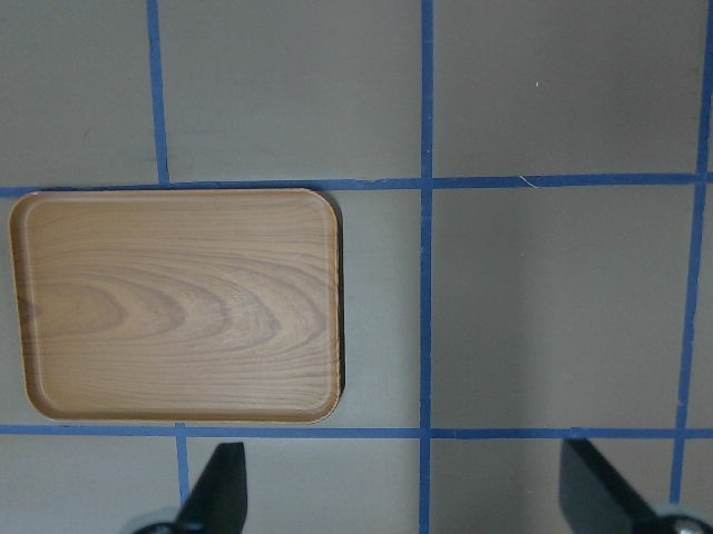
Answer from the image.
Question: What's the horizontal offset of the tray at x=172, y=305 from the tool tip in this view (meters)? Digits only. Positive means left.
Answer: +0.194

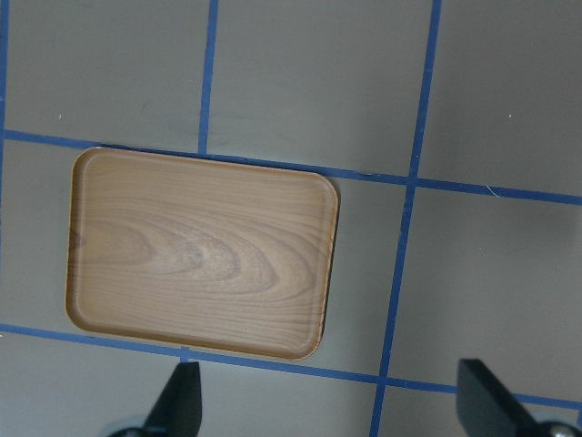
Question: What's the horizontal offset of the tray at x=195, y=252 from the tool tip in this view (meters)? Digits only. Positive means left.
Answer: +0.132

